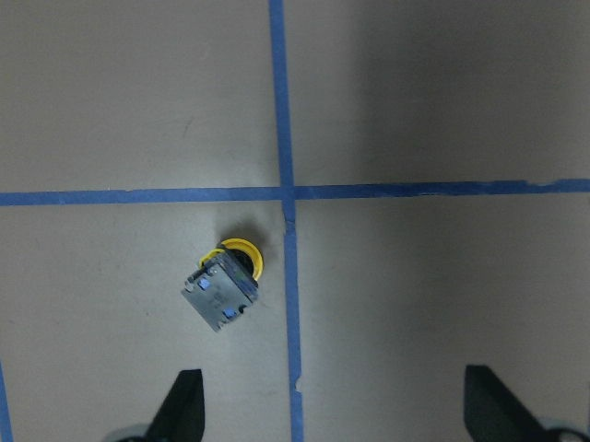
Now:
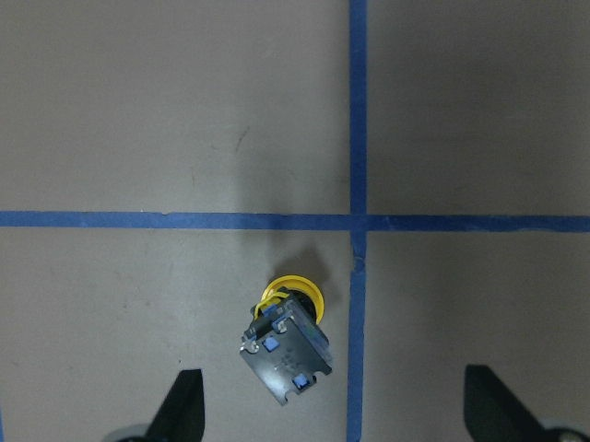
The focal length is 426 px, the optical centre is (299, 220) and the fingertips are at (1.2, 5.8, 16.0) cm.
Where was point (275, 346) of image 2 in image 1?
[207, 286]
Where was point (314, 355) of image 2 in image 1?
[239, 292]
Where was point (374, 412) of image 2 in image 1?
[311, 352]
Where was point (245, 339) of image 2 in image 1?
[187, 283]
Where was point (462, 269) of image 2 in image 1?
[375, 229]
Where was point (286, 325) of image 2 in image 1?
[216, 269]
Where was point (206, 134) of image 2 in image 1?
[158, 124]
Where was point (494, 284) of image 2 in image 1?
[403, 241]
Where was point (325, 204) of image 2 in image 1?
[260, 179]
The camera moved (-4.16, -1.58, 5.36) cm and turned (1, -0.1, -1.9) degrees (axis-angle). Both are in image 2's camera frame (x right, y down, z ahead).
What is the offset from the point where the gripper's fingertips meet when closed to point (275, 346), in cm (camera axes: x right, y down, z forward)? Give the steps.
Match in image 1: (207, 286)
Lens distortion: small
With the camera's turn undone = (207, 286) rotated by (-1, 0.1, 1.9) degrees = (205, 291)
Shift in x = 205 - 275 = -70 px
Pixels from centre = 205 - 299 = -94 px
Depth = (focal length · move right - pixels from centre · move ahead) / shift = (426 · (-4.16) - (-94) · 5.36) / (-70) = (-1772.16 - (-503.84)) / (-70) = -1268.32 / (-70) = 18.1 cm
Right of the camera = (x - centre x) · depth / focal length = (275 - 299) · 18.1 / 426 = -1.0 cm
Down from the camera = (y - centre y) · depth / focal length = (346 - 220) · 18.1 / 426 = 5.4 cm
From the fingertips = (right, down, depth) - fingertips = (-1.0, 5.4, 18.1) - (1.2, 5.8, 16.0) = (-2.2, -0.4, 2.1) cm
Between the fingers? no
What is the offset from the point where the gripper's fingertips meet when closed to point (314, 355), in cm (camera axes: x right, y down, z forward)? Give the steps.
Match in image 1: (239, 292)
Lens distortion: small
With the camera's turn undone = (239, 292) rotated by (-1, 0.1, 1.9) degrees = (237, 298)
Shift in x = 237 - 314 = -77 px
Pixels from centre = 237 - 299 = -62 px
Depth = (focal length · move right - pixels from centre · move ahead) / shift = (426 · (-4.16) - (-62) · 5.36) / (-77) = (-1772.16 - (-332.32)) / (-77) = -1439.84 / (-77) = 18.7 cm
Right of the camera = (x - centre x) · depth / focal length = (314 - 299) · 18.7 / 426 = 0.7 cm
Down from the camera = (y - centre y) · depth / focal length = (355 - 220) · 18.7 / 426 = 5.9 cm
From the fingertips = (right, down, depth) - fingertips = (0.7, 5.9, 18.7) - (1.2, 5.8, 16.0) = (-0.5, 0.1, 2.7) cm
Between the fingers? no
